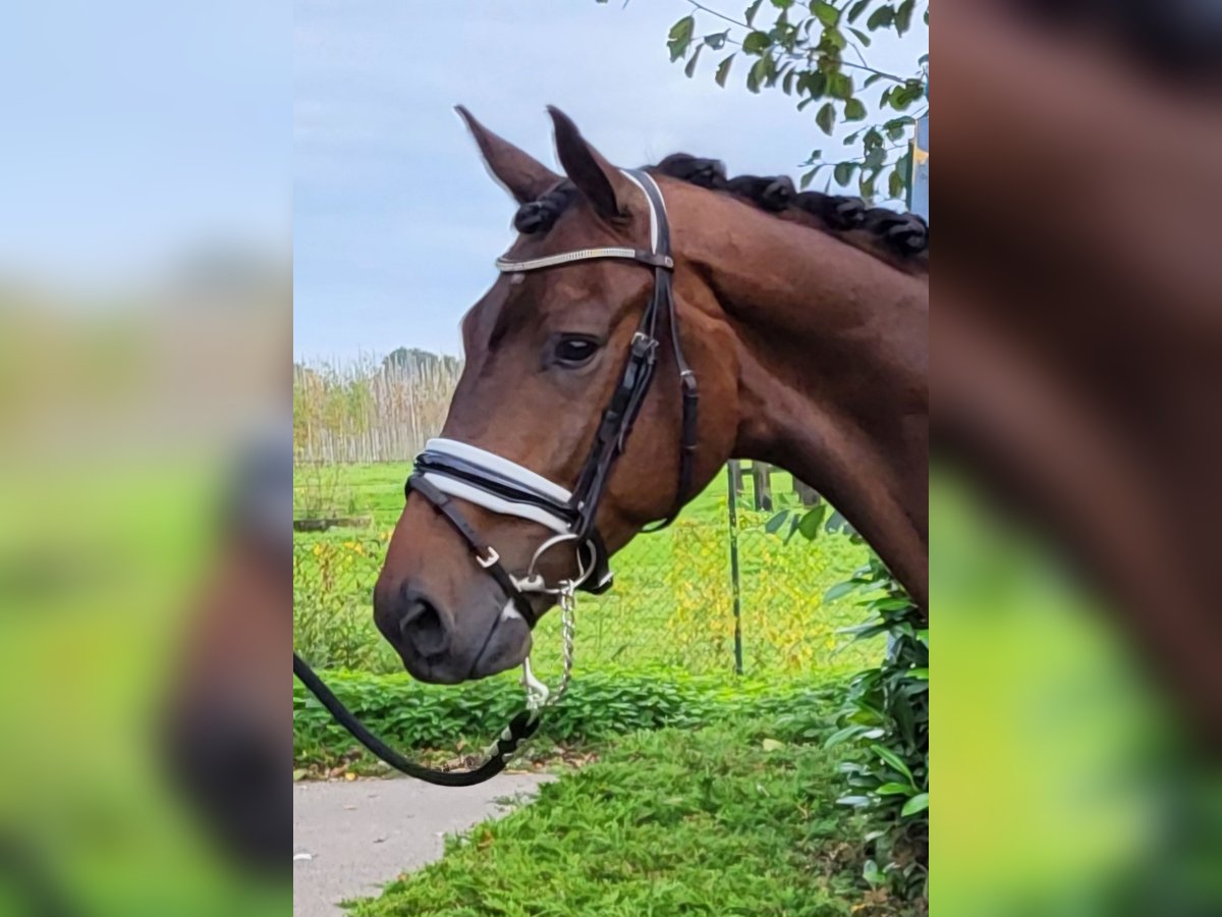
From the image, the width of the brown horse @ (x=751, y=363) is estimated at 0.66 m.
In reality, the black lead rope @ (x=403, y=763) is 0.02 m wide.
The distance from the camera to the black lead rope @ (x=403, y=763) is 1.43 m.
